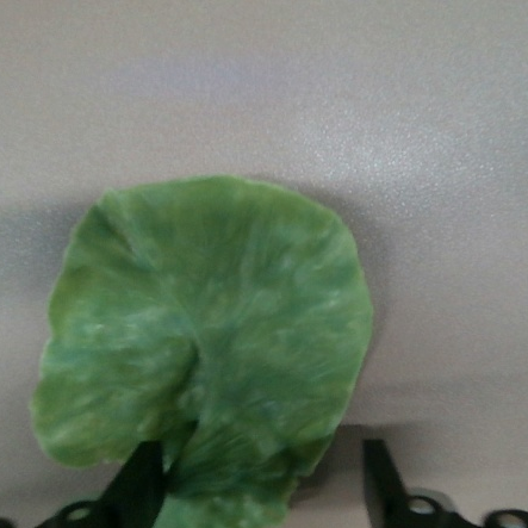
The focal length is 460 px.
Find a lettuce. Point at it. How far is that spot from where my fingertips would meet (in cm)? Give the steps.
Where the fingertips would meet: pixel (263, 455), depth ~ 16.4 cm
Lettuce: pixel (202, 359), depth ~ 14.4 cm
Ahead = object depth - fingertip depth = 14.4 - 16.4 = -2.0 cm
Right of the fingertips ~ -1.8 cm
Down from the fingertips ~ -3.7 cm
Total distance = sqrt(ahead**2 + right**2 + down**2) = sqrt((-2.0)**2 + (-1.8)**2 + (-3.7)**2) = 4.6 cm
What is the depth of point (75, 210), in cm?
14.6
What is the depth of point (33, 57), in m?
0.139
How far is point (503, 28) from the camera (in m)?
0.138
